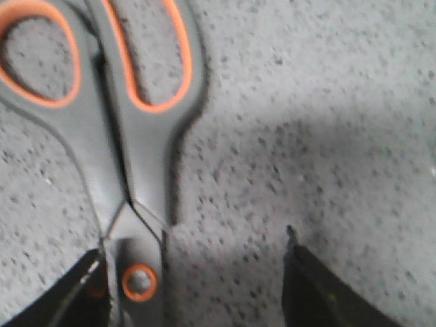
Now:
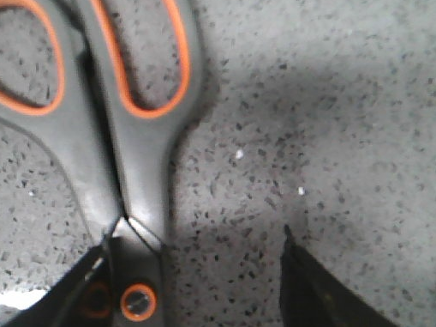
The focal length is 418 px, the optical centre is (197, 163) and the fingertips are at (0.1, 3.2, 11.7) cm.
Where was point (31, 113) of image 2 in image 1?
[48, 105]
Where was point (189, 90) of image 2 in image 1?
[192, 85]
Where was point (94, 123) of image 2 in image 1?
[104, 116]
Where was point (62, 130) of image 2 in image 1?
[76, 122]
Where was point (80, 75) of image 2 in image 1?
[94, 74]
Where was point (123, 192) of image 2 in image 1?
[129, 179]
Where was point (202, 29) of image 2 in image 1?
[203, 30]
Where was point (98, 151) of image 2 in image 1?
[106, 142]
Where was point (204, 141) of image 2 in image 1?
[207, 131]
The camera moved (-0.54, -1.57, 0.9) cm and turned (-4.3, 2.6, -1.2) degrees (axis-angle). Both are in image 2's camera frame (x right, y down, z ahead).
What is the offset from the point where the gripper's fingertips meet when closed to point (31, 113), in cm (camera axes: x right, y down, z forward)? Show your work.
Match in image 1: (48, 105)
Lens distortion: small
With the camera's turn undone = (48, 105) rotated by (4.3, -2.6, 1.2) degrees = (26, 68)
Disparity in y = 68 - 113 = -45 px
Pixels from centre = 68 - 163 = -95 px
Depth = (focal length * move down - pixels from centre * move ahead) / disparity = (418 * (-1.57) - (-95) * 0.9) / (-45) = (-656.26 - (-85.5)) / (-45) = -570.76 / (-45) = 12.7 cm
Right of the camera = (x - centre x) * depth / focal length = (31 - 197) * 12.7 / 418 = -5.0 cm
Down from the camera = (y - centre y) * depth / focal length = (113 - 163) * 12.7 / 418 = -1.5 cm
Offset = (right, down, depth) - fingertips = (-5.0, -1.5, 12.7) - (0.1, 3.2, 11.7) = (-5.1, -4.7, 1.0) cm
Would the fingertips close on that exact spot? no
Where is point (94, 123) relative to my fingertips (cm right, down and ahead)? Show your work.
Match in image 1: (104, 116)
Lens distortion: small
With the camera's turn undone = (104, 116) rotated by (4.3, -2.6, 1.2) degrees = (84, 81)
Disparity in y = 81 - 123 = -42 px
Pixels from centre = 81 - 163 = -82 px
Depth = (focal length * move down - pixels from centre * move ahead) / disparity = (418 * (-1.57) - (-82) * 0.9) / (-42) = (-656.26 - (-73.8)) / (-42) = -582.46 / (-42) = 13.9 cm
Right of the camera = (x - centre x) * depth / focal length = (94 - 197) * 13.9 / 418 = -3.4 cm
Down from the camera = (y - centre y) * depth / focal length = (123 - 163) * 13.9 / 418 = -1.3 cm
Offset = (right, down, depth) - fingertips = (-3.4, -1.3, 13.9) - (0.1, 3.2, 11.7) = (-3.5, -4.5, 2.2) cm
Would the fingertips close on that exact spot? no
